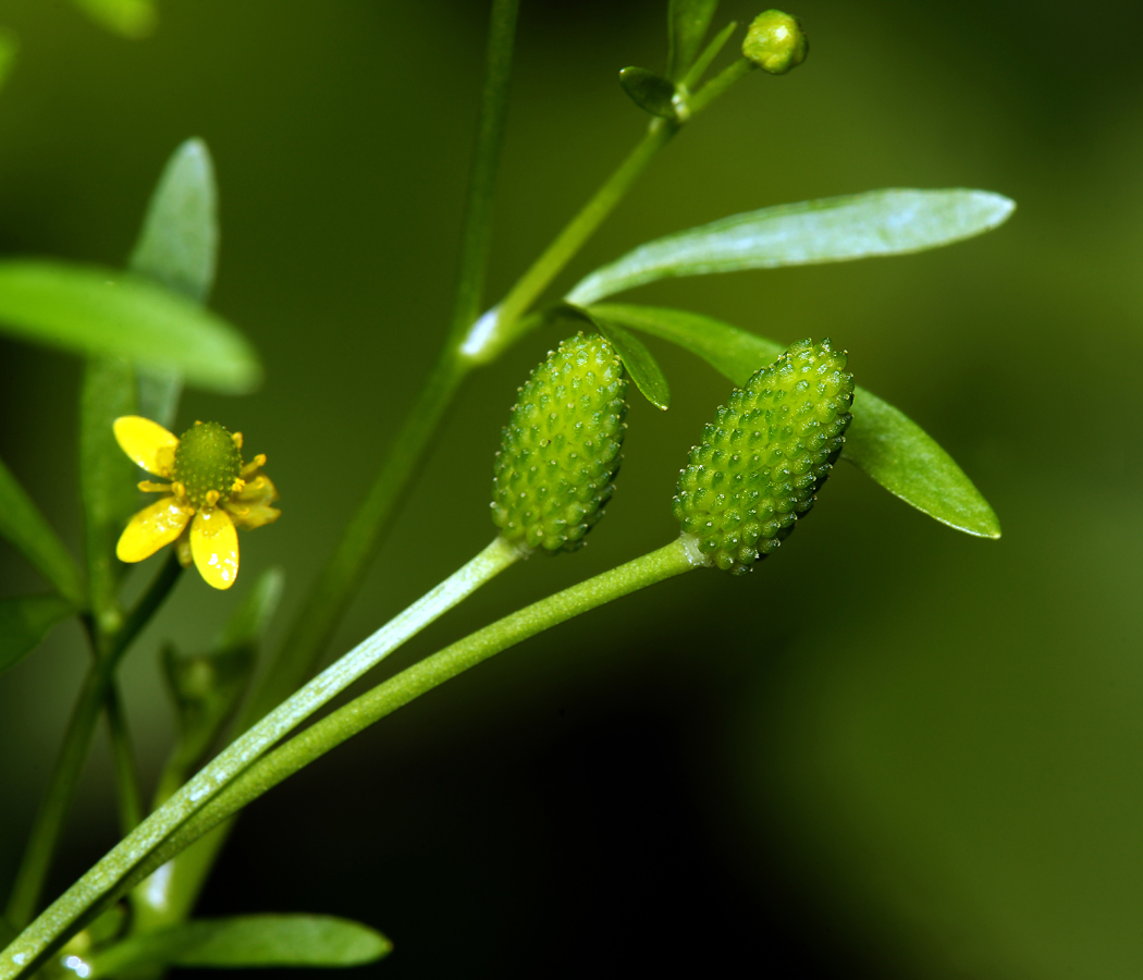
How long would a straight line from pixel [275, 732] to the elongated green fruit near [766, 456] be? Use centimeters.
2.1 centimeters
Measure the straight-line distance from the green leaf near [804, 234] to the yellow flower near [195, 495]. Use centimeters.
3.4 centimeters
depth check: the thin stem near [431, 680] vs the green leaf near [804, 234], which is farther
The green leaf
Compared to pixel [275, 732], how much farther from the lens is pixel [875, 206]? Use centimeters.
2.4 centimeters
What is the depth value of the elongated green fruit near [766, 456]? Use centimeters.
6.9 centimeters
